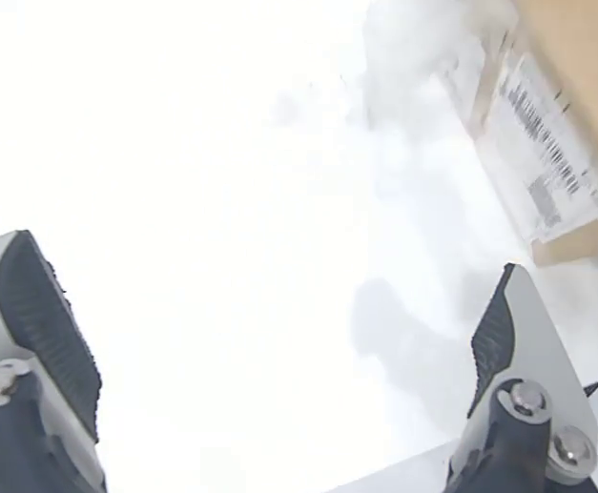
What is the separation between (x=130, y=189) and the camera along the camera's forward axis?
0.39 m

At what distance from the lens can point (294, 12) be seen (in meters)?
0.37

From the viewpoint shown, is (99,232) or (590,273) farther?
(99,232)

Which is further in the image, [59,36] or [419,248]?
[59,36]

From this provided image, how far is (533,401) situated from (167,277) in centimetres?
32.8

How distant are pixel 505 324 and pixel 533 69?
0.450 ft

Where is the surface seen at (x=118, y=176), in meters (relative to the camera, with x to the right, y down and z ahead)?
(-0.161, -0.062, 0.398)

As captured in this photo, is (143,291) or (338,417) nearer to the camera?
(338,417)

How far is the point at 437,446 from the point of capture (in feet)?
1.05

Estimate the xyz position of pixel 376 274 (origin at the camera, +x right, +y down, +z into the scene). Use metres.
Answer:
(0.057, 0.020, 0.338)

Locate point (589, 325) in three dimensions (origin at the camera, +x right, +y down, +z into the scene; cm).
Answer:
(19.2, 5.2, 30.4)

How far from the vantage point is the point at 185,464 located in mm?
356

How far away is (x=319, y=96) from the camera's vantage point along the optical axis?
36.2 cm

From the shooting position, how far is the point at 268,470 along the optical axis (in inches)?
13.48

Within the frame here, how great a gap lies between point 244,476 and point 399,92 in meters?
0.32

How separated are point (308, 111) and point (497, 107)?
5.87 inches

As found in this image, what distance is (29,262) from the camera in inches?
3.83

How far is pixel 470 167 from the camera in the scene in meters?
0.33

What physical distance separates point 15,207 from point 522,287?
45.1cm

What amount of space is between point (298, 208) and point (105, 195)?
17.9 centimetres

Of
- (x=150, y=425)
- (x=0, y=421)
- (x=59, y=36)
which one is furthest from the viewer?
(x=59, y=36)

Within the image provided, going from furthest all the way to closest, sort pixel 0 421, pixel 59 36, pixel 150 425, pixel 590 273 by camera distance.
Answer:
1. pixel 59 36
2. pixel 150 425
3. pixel 590 273
4. pixel 0 421

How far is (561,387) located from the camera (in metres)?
0.09
